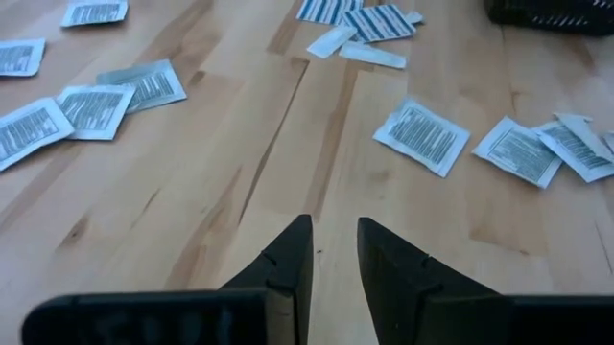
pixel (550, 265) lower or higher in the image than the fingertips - Lower
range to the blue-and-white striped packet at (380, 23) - 315 mm
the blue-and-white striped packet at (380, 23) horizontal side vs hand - Right
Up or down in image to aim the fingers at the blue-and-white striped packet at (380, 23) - Up
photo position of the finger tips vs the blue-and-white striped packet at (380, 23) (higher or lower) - Lower
